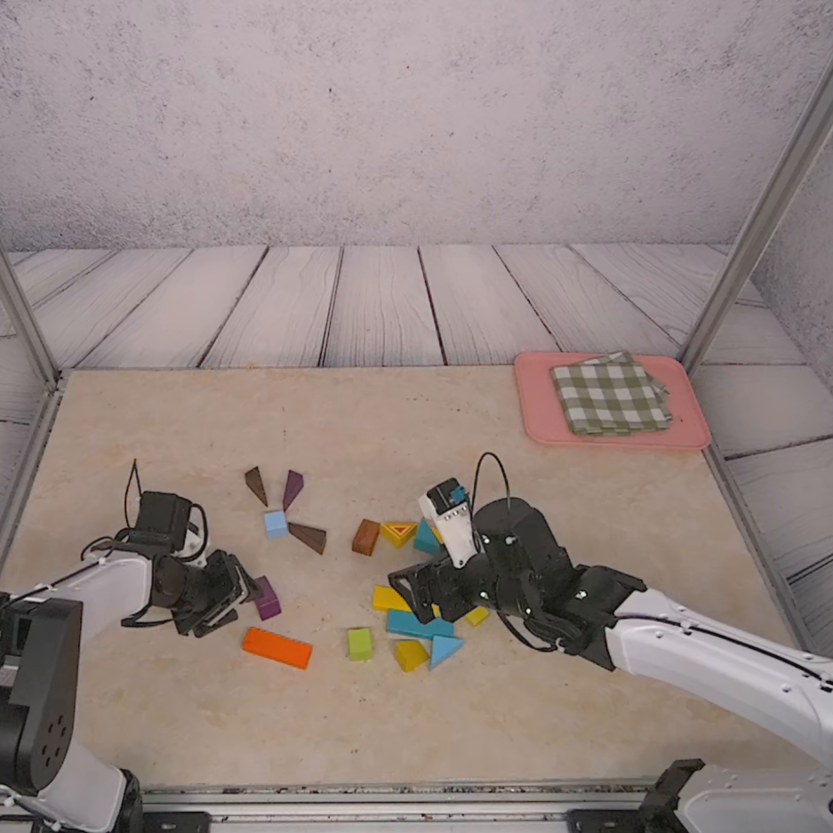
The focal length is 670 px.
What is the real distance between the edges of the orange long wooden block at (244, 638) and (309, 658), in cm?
10.2
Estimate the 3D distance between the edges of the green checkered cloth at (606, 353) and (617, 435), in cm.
17.5
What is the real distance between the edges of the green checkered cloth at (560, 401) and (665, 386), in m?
0.191
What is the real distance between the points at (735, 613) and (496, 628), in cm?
33.4
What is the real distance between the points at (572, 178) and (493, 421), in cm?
40.4
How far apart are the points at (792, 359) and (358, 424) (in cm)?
66.3
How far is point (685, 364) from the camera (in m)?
1.231
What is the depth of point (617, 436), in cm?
112.8
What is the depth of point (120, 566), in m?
0.641
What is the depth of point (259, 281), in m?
1.132
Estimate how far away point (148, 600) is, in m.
0.675
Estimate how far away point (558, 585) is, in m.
0.645
